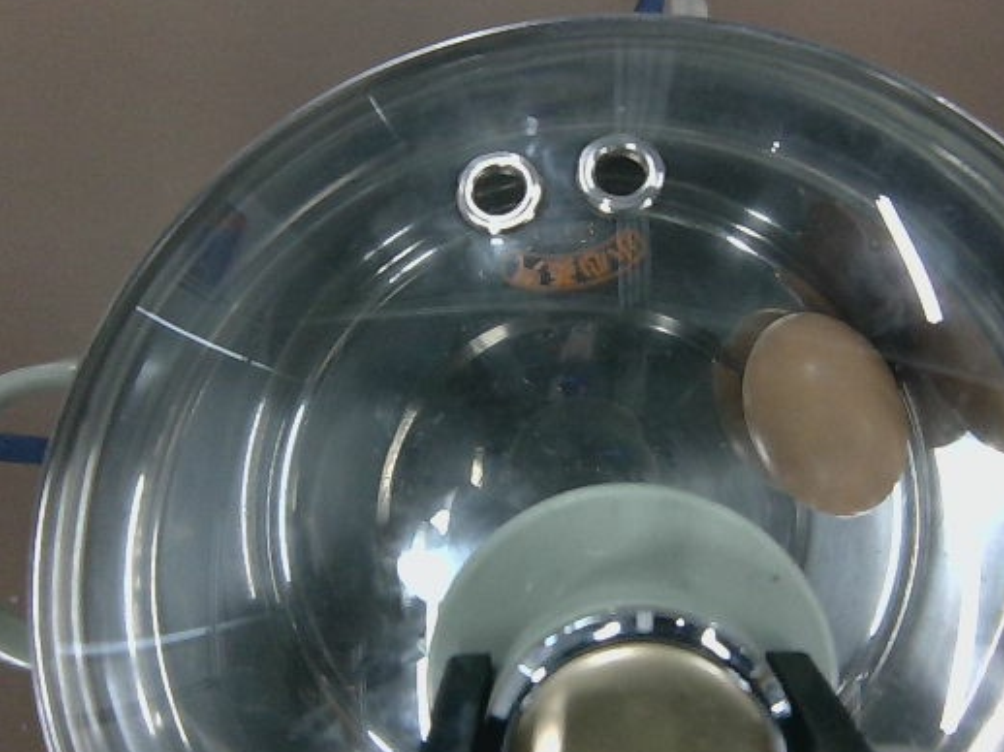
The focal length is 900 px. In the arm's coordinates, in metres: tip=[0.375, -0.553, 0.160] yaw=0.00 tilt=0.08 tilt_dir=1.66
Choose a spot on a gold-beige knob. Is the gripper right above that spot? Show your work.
Gold-beige knob: pixel (644, 745)
Where the gripper would land: (628, 708)
Error right in the image: about 0.000 m
Error up in the image: about 0.006 m (measured parallel to the ground, though from here the point appears below the landing spot)
Image right, in the arm's axes = (cos(yaw), sin(yaw)) = (cos(0.00), sin(0.00)) = (1.000, 0.000)
Image up, in the arm's axes = (-sin(yaw), cos(yaw)) = (0.000, 1.000)
Move = error right * image right + error up * image up = 0.000 * (1.000, 0.000) + 0.006 * (0.000, 1.000) = (0.000, 0.006) m
Target = tip + move = (0.375, -0.553) + (0.000, 0.006) = (0.375, -0.547) m
Length of the move = sqrt(0.000^2 + 0.006^2) = 0.006 m
Lined up (within 0.02 m)? 0.006 < 0.02, so yes
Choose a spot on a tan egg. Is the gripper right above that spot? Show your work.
Tan egg: pixel (820, 398)
Where the gripper would land: (628, 708)
Error right in the image: about 0.057 m
Error up in the image: about 0.052 m
Image right, in the arm's axes = (cos(yaw), sin(yaw)) = (cos(0.00), sin(0.00)) = (1.000, 0.000)
Image up, in the arm's axes = (-sin(yaw), cos(yaw)) = (0.000, 1.000)
Move = error right * image right + error up * image up = 0.057 * (1.000, 0.000) + 0.052 * (0.000, 1.000) = (0.057, 0.052) m
Target = tip + move = (0.375, -0.553) + (0.057, 0.052) = (0.432, -0.501) m
Length of the move = sqrt(0.057^2 + 0.052^2) = 0.077 m
Lined up (within 0.02 m)? 0.077 >= 0.02, so no
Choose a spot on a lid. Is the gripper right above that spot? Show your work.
Lid: pixel (714, 262)
Where the gripper would land: (628, 708)
Error right in the image: about 0.031 m
Error up in the image: about 0.090 m
Image right, in the arm's axes = (cos(yaw), sin(yaw)) = (cos(0.00), sin(0.00)) = (1.000, 0.000)
Image up, in the arm's axes = (-sin(yaw), cos(yaw)) = (0.000, 1.000)
Move = error right * image right + error up * image up = 0.031 * (1.000, 0.000) + 0.090 * (0.000, 1.000) = (0.031, 0.090) m
Target = tip + move = (0.375, -0.553) + (0.031, 0.090) = (0.406, -0.463) m
Length of the move = sqrt(0.031^2 + 0.090^2) = 0.095 m
Lined up (within 0.02 m)? 0.095 >= 0.02, so no
